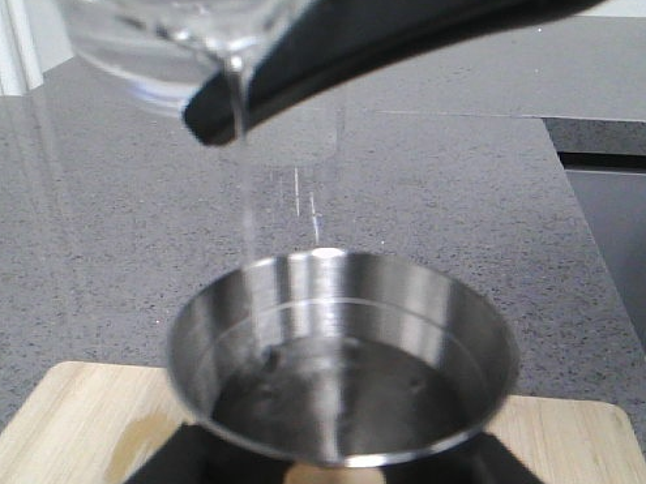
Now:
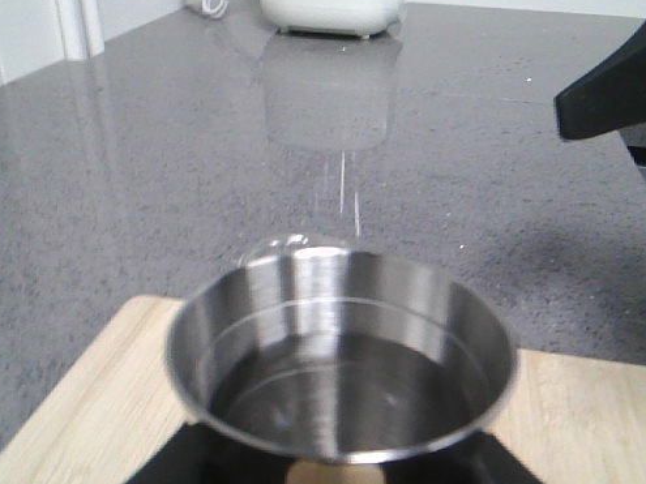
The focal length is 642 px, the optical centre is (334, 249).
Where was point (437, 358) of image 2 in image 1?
moved
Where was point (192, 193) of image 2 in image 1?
[126, 238]
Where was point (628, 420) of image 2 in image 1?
[537, 458]
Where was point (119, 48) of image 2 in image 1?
[57, 80]
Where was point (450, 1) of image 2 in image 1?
hidden
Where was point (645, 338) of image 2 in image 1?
[564, 363]
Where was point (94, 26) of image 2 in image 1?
[30, 57]
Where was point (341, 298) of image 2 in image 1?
moved
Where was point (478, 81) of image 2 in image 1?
[418, 94]
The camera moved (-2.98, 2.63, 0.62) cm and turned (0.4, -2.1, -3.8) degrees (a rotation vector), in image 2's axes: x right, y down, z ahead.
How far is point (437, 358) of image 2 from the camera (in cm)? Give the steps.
Match in image 1: it moved, so can't triangulate
Depth ≈ 10.9 cm
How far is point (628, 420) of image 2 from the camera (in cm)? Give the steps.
Match in image 1: (537, 458)
Lens distortion: small
Without the rotation = (537, 458) rotated by (-0.4, 2.1, 3.8) degrees = (549, 479)
Shift in x = 549 - 628 = -79 px
Pixels from centre = 549 - 334 = 215 px
Depth = (focal length × move right - pixels from centre × move ahead) / shift = (642 × (-2.98) - 215 × 0.62) / (-79) = (-1913.16 - 133.3) / (-79) = -2046.46 / (-79) = 25.9 cm
